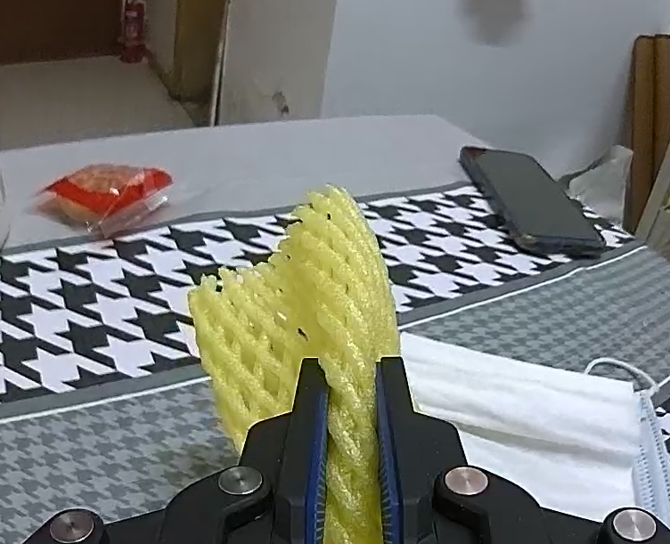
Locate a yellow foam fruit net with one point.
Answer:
(311, 290)

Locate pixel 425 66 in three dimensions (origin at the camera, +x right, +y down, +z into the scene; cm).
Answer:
(25.1, -57.1, 143.9)

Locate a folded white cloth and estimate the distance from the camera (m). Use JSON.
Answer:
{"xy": [524, 396], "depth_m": 0.224}

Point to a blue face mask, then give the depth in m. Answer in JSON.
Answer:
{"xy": [657, 442], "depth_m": 0.232}

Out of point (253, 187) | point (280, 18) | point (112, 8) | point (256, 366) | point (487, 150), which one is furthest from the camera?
point (112, 8)

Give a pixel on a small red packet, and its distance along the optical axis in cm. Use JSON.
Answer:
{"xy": [105, 190], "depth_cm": 31.8}

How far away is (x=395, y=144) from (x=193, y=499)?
1.521ft

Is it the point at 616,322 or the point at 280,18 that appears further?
the point at 280,18

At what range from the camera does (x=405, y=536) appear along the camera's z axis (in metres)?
0.07

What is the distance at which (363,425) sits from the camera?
0.11 m

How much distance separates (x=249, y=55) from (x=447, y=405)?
1763mm

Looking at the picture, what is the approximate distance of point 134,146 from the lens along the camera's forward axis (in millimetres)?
427

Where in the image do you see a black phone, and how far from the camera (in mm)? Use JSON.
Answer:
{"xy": [528, 206], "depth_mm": 405}

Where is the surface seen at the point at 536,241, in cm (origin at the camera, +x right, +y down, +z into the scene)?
(14.2, -2.0, 36.7)

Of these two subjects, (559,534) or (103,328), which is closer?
(559,534)

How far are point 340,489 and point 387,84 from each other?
1.43 m

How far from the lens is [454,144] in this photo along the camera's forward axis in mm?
531

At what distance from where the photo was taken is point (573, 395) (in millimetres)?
221

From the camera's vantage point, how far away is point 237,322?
0.448ft

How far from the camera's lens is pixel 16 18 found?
289.1 cm

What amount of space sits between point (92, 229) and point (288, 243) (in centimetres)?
22.0

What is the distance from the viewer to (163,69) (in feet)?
9.59
